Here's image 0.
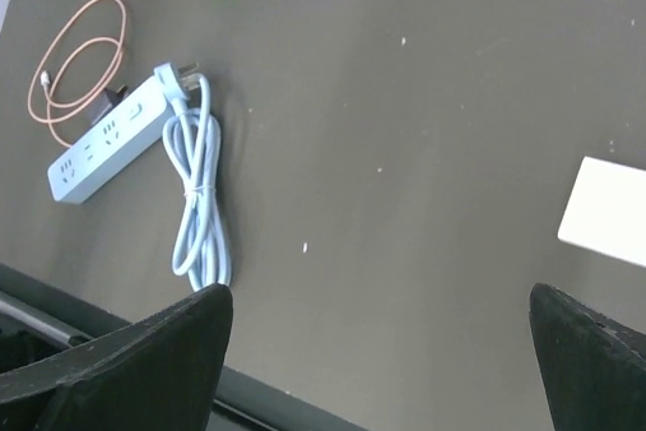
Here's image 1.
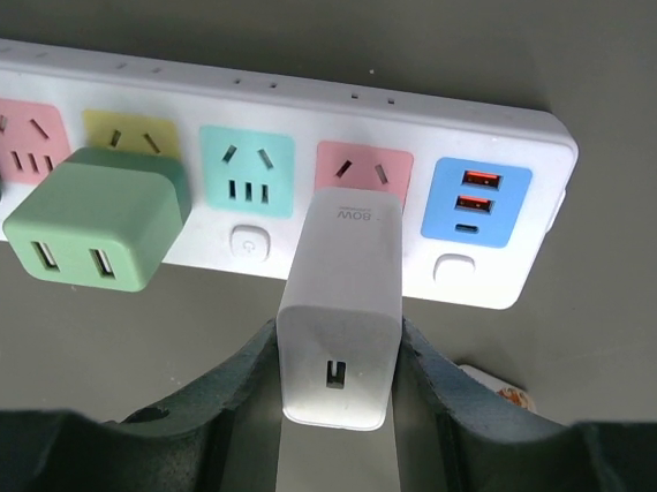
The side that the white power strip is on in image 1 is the right.
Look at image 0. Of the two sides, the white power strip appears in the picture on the left.
